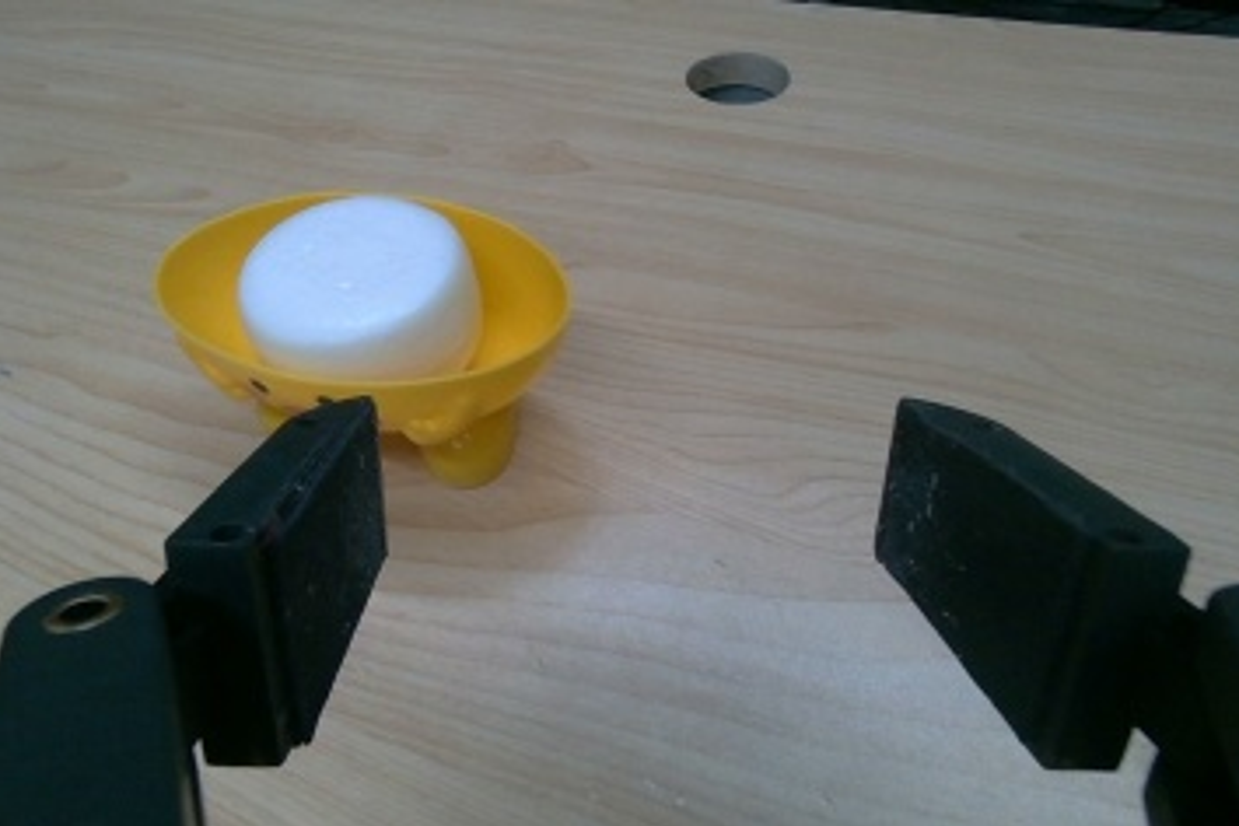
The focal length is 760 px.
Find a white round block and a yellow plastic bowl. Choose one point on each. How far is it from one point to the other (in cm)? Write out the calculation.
White round block: pixel (358, 285), depth: about 20.2 cm
Yellow plastic bowl: pixel (519, 316), depth: about 22.3 cm
Gap across the image: about 4.2 cm
Depth gap = 22.3 - 20.2 = 2.1 cm
Distance = sqrt(gap across the image^2 + depth gap^2) = sqrt(4.2^2 + 2.1^2) = 4.7 cm
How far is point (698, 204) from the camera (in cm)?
31.2
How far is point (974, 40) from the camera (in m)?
0.375
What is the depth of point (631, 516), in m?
0.223
